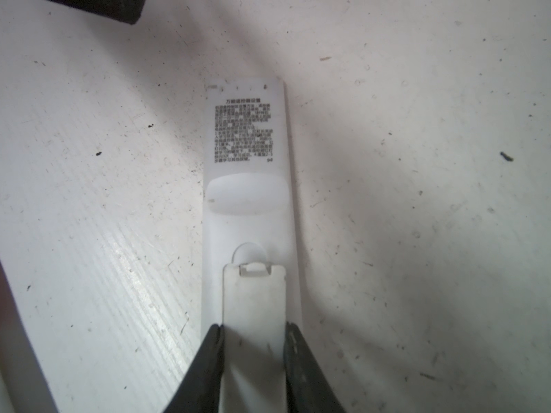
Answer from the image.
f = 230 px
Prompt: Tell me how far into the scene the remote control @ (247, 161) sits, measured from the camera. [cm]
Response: Roughly 12.3 cm from the viewpoint.

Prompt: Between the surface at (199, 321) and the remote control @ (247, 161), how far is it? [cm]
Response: My estimate is 8.3 cm.

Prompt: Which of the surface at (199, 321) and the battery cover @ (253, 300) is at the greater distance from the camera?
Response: It's the surface at (199, 321).

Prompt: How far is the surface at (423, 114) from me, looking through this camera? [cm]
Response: Looks like 16.0 cm.

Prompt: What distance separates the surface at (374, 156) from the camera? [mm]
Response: Looks like 150 mm.

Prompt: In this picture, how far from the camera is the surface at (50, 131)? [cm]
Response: 13.4 cm, roughly.

